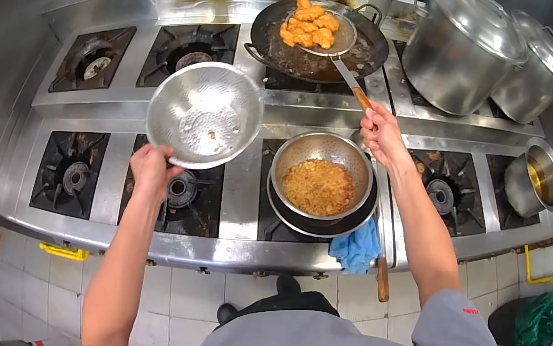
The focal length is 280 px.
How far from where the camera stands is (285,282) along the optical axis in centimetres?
136.9

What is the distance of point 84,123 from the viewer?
2.576ft

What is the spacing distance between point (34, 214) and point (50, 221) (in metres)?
0.08

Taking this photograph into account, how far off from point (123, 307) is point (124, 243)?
3.70 inches

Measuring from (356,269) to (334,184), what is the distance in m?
0.24

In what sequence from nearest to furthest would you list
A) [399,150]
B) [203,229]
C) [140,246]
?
[140,246] → [399,150] → [203,229]

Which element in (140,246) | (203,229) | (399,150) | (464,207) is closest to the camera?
(140,246)

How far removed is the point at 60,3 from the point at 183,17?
23.75 inches

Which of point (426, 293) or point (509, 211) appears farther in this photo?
point (509, 211)

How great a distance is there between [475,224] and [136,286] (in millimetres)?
918

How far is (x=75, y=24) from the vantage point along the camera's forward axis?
0.81m

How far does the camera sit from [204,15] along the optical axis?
0.86 m

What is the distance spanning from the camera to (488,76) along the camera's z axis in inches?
26.54

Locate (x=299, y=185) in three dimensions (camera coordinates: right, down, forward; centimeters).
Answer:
(5.8, 3.1, 70.0)

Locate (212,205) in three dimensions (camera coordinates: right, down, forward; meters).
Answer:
(-0.171, 0.088, 0.726)

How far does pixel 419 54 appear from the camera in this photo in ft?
2.38

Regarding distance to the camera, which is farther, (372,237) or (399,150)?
(372,237)

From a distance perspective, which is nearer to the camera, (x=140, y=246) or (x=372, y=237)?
(x=140, y=246)

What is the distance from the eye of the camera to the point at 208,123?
577 millimetres

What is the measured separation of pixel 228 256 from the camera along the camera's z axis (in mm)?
684

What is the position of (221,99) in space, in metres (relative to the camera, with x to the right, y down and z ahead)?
(-0.122, -0.162, 0.589)

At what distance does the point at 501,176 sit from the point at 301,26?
91.7cm

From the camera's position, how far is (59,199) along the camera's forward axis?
2.212ft
